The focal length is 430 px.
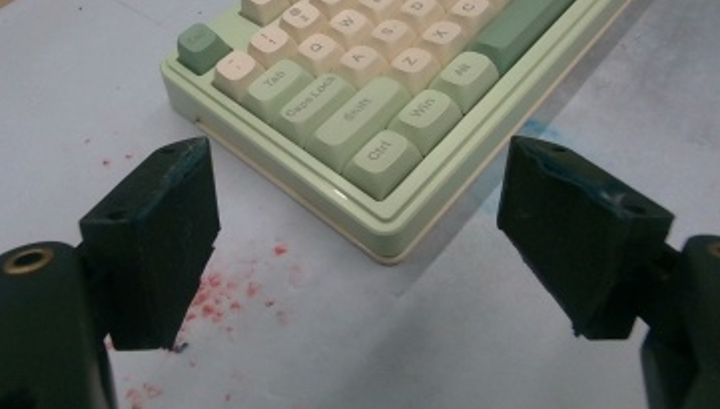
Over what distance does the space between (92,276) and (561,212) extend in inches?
3.49

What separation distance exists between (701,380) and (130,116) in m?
0.243

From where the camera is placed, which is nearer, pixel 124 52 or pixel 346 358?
pixel 346 358

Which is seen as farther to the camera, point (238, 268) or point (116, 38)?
point (116, 38)

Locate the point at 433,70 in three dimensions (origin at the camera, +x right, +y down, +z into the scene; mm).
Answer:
(28, -51, 165)

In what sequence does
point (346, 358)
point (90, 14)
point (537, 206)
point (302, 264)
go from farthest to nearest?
point (90, 14) → point (302, 264) → point (346, 358) → point (537, 206)

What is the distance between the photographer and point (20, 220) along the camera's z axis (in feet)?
0.635

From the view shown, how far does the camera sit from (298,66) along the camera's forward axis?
171 mm

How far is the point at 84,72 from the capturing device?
0.822 ft

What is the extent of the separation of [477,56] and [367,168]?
6.3 cm

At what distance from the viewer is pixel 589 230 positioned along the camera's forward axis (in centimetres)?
8.2

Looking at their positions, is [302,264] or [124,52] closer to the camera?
[302,264]

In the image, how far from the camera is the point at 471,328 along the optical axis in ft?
0.455

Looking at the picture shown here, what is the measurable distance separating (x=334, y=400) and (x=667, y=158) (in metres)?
0.143

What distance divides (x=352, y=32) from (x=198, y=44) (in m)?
0.066

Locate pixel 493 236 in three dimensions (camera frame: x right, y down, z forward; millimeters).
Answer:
(46, 11, 154)

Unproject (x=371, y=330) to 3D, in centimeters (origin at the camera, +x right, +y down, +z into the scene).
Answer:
(0.4, 4.1, 14.3)

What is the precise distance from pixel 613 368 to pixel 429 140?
87mm

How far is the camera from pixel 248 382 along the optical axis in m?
0.140

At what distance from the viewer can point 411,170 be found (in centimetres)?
14.8

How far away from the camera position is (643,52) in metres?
0.187

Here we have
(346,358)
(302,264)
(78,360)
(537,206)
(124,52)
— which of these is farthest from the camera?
(124,52)

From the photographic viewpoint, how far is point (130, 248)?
2.83 inches
